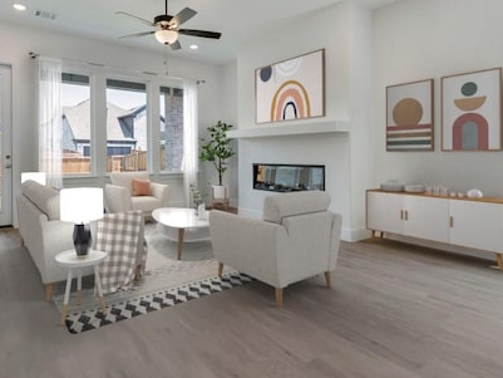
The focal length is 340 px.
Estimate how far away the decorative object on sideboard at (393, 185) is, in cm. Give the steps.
Endpoints: (379, 186), (404, 186)
Real size ≈ 31.3 cm
Size in the image = 404 - 379 = 25 px
Depth = focal length × real size / size in the image = 340 × 31.3 / 25 = 425.7 cm
